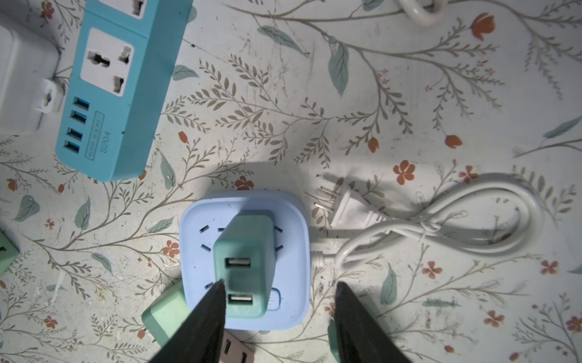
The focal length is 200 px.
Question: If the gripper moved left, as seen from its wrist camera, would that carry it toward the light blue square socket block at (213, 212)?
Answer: yes

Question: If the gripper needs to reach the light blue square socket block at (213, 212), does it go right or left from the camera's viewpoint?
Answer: left

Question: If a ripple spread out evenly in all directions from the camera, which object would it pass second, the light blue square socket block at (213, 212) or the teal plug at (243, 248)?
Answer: the light blue square socket block

